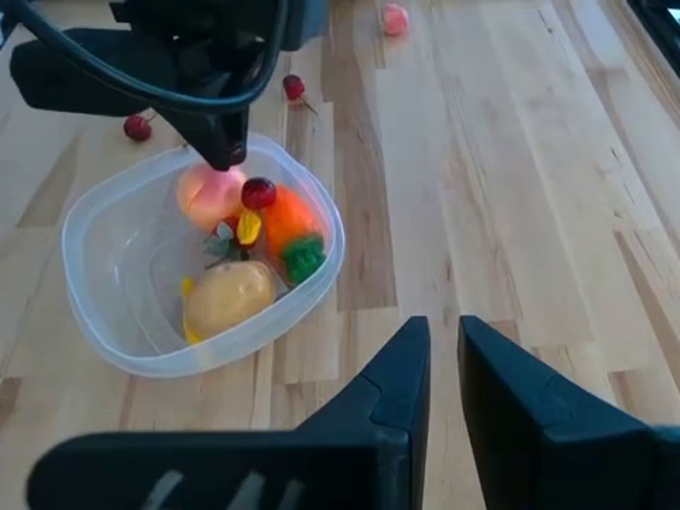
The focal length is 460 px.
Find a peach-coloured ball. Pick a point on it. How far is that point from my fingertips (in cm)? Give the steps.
Where the fingertips would meet: at (446, 335), depth ~ 10.9 cm
Peach-coloured ball: at (208, 189), depth ~ 33.2 cm
Ahead = object depth - fingertip depth = 33.2 - 10.9 = 22.3 cm
Right of the fingertips ~ -15.1 cm
Down from the fingertips ~ -6.8 cm
Distance = sqrt(ahead**2 + right**2 + down**2) = sqrt(22.3**2 + (-15.1)**2 + (-6.8)**2) = 27.8 cm
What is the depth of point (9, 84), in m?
0.470
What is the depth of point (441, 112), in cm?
45.1
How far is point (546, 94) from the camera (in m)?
0.470
